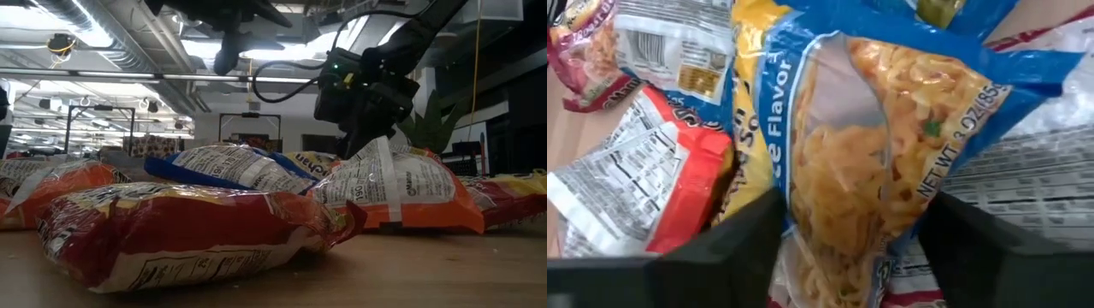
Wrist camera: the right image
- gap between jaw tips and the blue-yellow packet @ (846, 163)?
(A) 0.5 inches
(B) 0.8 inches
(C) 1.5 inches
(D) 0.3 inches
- (C) 1.5 inches
